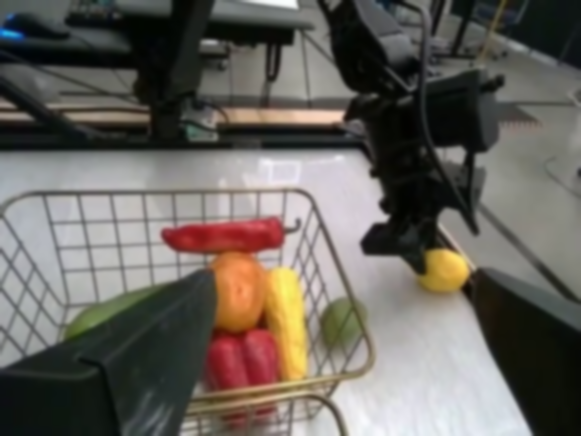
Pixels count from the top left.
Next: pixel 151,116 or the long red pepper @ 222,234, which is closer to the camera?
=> The long red pepper @ 222,234
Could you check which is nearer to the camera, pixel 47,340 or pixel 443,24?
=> Pixel 47,340
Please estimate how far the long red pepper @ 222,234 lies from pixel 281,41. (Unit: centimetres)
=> Approx. 77.5 cm
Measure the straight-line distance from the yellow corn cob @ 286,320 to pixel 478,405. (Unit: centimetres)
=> Approx. 21.0 cm
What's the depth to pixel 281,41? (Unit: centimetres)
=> Approx. 100.6 cm
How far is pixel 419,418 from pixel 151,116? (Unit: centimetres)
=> Approx. 58.9 cm
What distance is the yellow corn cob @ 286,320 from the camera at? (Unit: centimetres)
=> Approx. 37.2 cm
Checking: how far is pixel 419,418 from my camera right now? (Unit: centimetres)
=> Approx. 36.1 cm
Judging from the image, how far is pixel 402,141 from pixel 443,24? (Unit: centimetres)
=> Approx. 523.0 cm
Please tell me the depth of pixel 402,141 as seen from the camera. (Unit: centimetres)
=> Approx. 40.6 cm
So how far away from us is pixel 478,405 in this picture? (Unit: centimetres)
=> Approx. 37.8 cm
